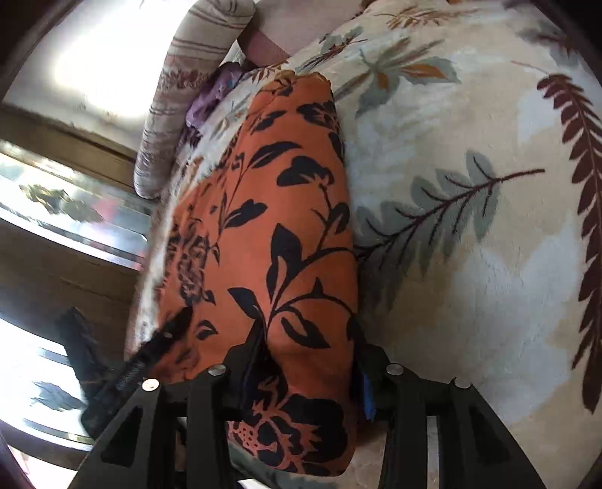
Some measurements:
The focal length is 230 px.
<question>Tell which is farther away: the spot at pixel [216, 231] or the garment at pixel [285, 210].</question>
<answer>spot at pixel [216, 231]</answer>
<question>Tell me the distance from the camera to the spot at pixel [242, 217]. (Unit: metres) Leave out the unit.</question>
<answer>0.124</answer>
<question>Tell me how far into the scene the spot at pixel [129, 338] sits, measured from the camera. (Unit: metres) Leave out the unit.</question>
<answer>0.519</answer>
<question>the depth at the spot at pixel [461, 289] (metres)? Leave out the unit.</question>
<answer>0.088</answer>
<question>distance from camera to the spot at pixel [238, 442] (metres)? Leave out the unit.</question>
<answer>0.096</answer>
